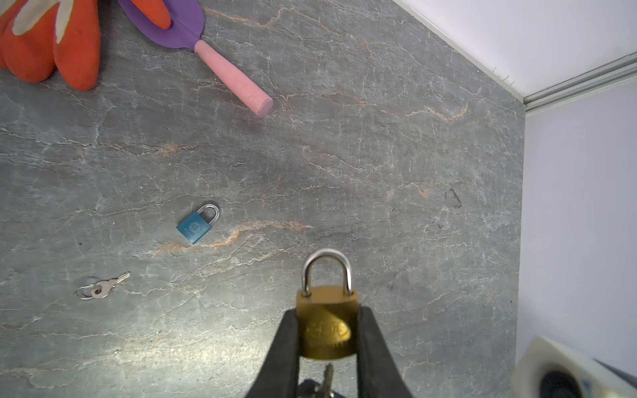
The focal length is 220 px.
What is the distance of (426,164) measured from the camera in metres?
0.40

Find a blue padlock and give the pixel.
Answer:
[196,226]

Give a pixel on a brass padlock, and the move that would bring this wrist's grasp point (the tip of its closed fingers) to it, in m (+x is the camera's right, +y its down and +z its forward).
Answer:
[327, 327], offset (0.002, -0.007, -0.014)

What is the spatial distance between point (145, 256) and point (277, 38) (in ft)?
0.97

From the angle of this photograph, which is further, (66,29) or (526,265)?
(526,265)

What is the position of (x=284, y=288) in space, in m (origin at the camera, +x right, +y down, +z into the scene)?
(-0.048, 0.109, 0.283)

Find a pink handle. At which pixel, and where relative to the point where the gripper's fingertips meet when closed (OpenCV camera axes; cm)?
(231, 77), offset (-10.3, -17.7, 15.9)

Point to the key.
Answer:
(327, 375)

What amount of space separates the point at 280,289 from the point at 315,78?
277 mm

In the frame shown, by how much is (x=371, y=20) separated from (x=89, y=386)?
0.56 metres

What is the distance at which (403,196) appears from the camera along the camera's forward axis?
37.6 centimetres

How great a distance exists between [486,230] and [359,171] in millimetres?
317

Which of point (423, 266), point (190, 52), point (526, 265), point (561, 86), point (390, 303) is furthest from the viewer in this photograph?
point (561, 86)

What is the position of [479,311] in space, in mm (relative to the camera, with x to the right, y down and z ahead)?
(302, 208, 430)

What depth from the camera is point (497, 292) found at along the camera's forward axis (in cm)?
45.7

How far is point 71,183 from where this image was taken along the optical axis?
0.21 metres

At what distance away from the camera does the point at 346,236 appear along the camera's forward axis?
32.5 cm

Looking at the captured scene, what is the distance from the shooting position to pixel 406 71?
403mm

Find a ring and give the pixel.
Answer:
(84, 292)

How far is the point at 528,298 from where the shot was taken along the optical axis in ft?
1.59

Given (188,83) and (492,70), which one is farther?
(492,70)

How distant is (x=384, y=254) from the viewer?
1.148 ft
